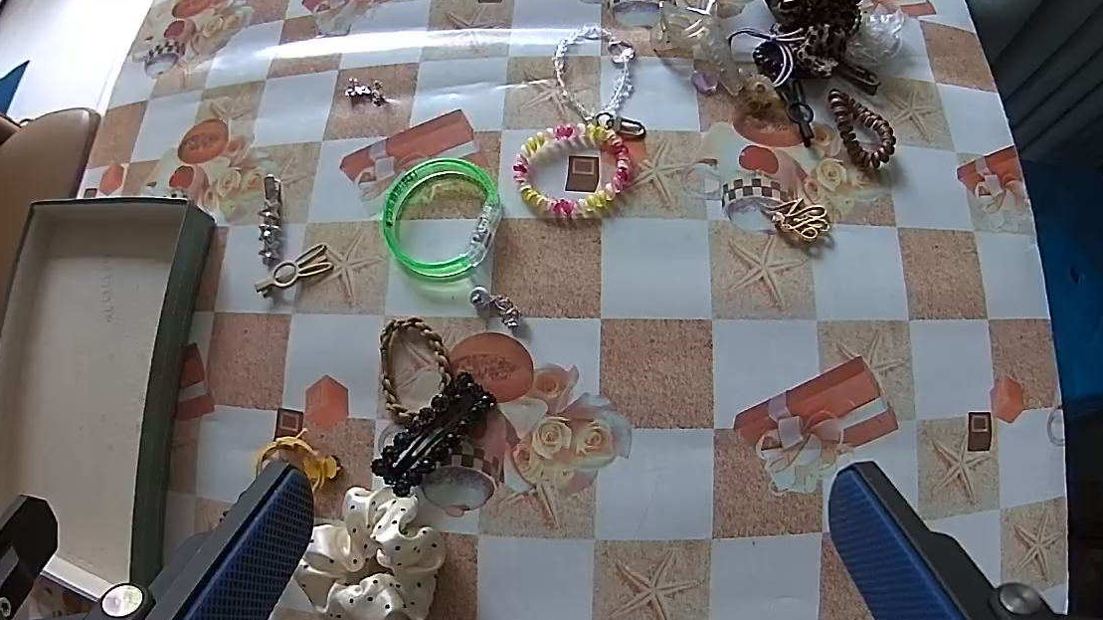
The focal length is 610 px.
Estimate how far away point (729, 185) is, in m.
0.377
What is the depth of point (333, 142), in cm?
40.3
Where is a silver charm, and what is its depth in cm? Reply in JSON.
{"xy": [493, 305], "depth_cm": 36.4}
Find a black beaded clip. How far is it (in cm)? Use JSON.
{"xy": [438, 426], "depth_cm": 33.3}
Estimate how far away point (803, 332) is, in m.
0.349
